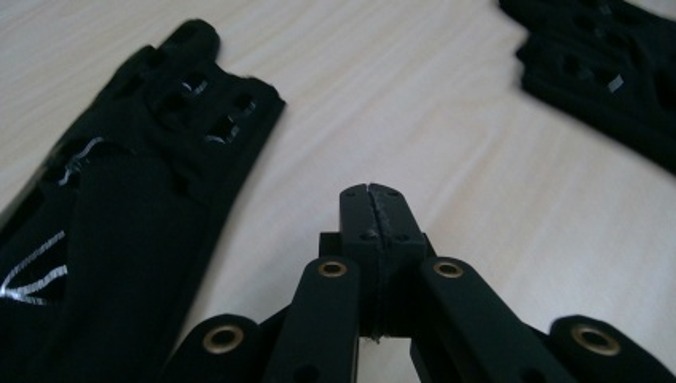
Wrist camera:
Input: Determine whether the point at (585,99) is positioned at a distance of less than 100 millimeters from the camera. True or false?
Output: false
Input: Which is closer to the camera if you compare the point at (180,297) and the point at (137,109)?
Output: point at (180,297)
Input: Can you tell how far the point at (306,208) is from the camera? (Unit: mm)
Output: 155
